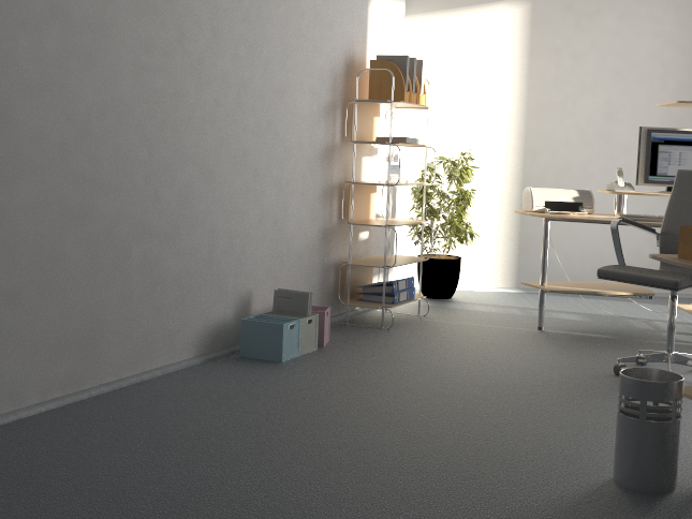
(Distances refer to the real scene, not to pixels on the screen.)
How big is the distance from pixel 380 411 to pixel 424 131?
3948 mm

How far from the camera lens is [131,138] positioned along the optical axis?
4.15 meters

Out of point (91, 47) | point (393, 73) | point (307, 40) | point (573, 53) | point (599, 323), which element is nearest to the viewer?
point (91, 47)

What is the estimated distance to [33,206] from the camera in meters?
3.70

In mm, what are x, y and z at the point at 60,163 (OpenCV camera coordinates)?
(-1108, -376, 3797)

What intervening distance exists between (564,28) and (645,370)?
482cm

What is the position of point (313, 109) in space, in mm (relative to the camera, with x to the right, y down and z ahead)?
(-186, -875, 5566)

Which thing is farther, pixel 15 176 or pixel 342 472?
pixel 15 176

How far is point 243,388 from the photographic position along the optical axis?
13.9 feet

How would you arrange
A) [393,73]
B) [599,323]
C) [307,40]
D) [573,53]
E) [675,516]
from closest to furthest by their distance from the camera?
1. [675,516]
2. [307,40]
3. [393,73]
4. [599,323]
5. [573,53]

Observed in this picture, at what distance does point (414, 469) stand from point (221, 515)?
731 millimetres

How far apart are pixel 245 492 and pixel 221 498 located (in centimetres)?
8

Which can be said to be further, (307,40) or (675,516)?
(307,40)

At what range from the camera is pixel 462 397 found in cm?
419

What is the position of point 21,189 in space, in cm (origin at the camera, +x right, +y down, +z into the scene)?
(-120, -26, 363)

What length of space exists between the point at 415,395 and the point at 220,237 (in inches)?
52.1

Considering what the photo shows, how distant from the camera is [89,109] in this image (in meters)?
3.91

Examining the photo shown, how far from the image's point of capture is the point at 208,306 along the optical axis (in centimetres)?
479

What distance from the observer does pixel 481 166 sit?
7.53 m

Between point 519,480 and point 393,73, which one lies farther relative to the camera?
point 393,73

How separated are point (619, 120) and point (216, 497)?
18.2 feet

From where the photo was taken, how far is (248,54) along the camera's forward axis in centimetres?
490

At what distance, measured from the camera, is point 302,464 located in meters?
3.24
